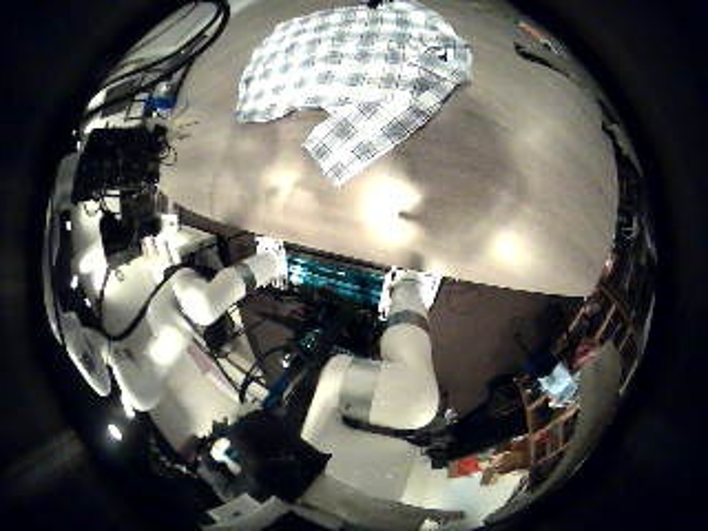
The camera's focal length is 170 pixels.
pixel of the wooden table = (487,189)
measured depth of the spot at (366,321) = 50.6 cm
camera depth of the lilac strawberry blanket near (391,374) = lilac strawberry blanket not found
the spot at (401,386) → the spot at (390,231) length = 25.5 cm
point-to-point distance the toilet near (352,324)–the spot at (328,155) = no toilet visible
